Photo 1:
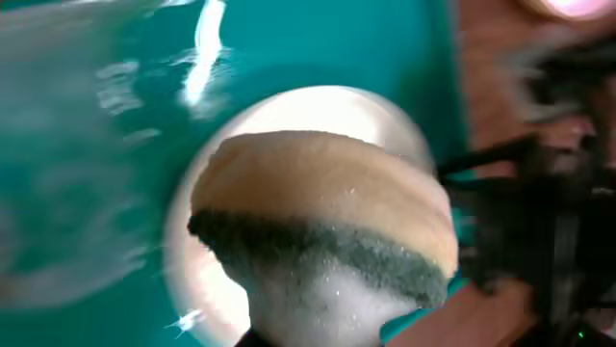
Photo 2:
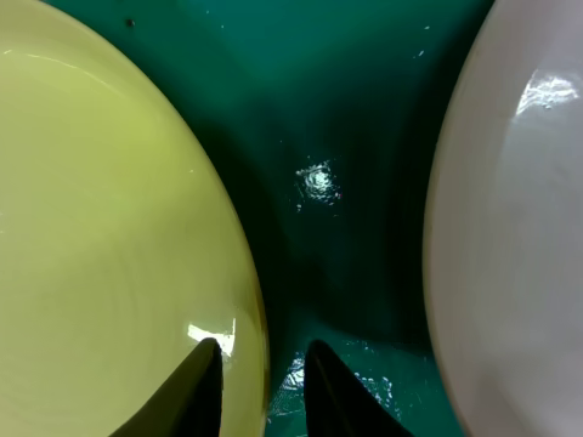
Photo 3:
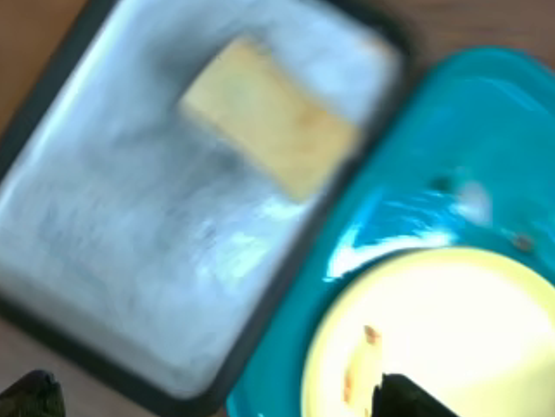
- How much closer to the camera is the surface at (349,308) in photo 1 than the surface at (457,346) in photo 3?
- 29.8 cm.
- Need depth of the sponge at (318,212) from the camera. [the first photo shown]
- ~7.3 cm.
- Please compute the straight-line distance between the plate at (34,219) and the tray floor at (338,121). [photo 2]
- ~10.0 cm.
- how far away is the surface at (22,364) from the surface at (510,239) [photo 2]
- ~16.0 cm.
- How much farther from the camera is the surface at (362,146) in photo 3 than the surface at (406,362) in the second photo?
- 25.2 cm.
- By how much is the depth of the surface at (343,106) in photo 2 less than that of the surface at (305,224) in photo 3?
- 25.1 cm.
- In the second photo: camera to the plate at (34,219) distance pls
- ~12.1 cm.
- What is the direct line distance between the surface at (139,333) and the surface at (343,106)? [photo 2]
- ~9.1 cm.
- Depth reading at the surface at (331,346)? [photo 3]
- ~35.9 cm.
